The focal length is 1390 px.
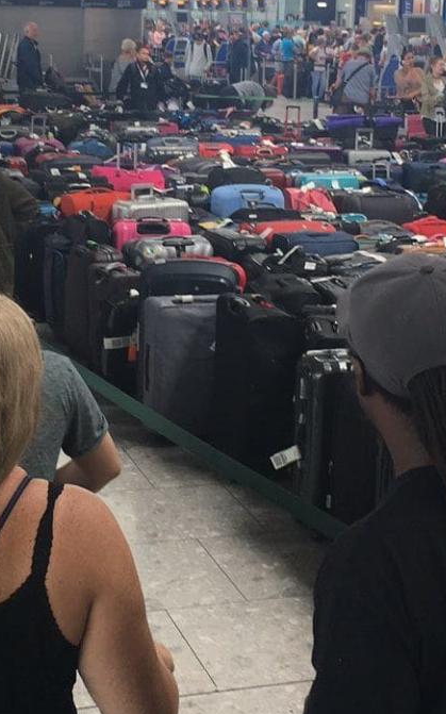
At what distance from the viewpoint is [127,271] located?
25.8 ft

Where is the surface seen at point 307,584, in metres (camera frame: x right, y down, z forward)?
(0.34, 0.91, 5.68)

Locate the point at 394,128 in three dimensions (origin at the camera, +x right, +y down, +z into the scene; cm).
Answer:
(212, -283, 1706)

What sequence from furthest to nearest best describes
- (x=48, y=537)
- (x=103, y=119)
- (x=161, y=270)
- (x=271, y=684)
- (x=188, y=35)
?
(x=188, y=35) > (x=103, y=119) > (x=161, y=270) > (x=271, y=684) > (x=48, y=537)

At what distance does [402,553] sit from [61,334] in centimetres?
739

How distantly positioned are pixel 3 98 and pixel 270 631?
13.8 meters

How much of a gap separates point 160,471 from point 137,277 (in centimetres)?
129

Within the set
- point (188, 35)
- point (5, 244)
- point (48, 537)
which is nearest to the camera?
point (48, 537)

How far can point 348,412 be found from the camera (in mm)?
5622

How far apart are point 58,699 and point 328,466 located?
155 inches

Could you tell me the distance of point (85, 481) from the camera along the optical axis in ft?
10.9

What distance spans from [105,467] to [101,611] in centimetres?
153

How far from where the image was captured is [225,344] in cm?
668

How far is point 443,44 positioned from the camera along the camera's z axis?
88.9 feet

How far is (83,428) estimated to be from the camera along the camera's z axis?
10.8 ft

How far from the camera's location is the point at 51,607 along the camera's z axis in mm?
1823

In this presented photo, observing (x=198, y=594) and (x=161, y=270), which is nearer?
(x=198, y=594)

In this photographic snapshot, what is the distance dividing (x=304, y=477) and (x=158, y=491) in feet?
3.38

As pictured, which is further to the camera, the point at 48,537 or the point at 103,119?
the point at 103,119

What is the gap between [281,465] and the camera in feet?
19.7

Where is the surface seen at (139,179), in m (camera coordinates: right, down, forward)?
(-0.65, -1.39, 10.77)

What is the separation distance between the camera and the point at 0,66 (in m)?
20.3

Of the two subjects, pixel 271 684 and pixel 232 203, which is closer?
pixel 271 684
